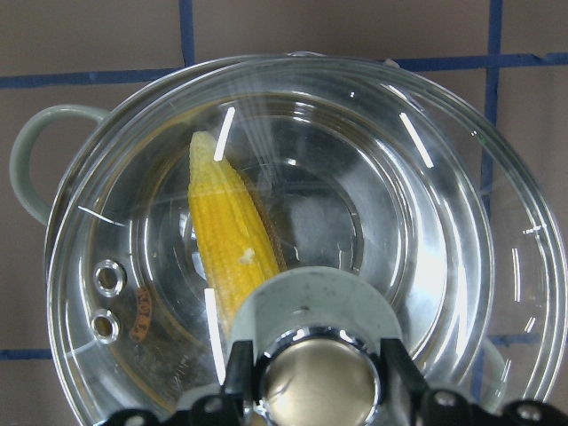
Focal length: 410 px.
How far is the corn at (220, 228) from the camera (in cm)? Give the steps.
Actual span ≈ 4.3 cm
Endpoints: (196, 237), (260, 215)
Span in pixels = √((260 − 196)² + (237 − 215)²) = 68 px
Depth = focal length × actual span ÷ span in pixels = 410 × 4.3 ÷ 68 = 25.9 cm
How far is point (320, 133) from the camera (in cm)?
23.8
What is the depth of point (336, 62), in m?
0.190
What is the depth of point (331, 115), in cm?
22.0
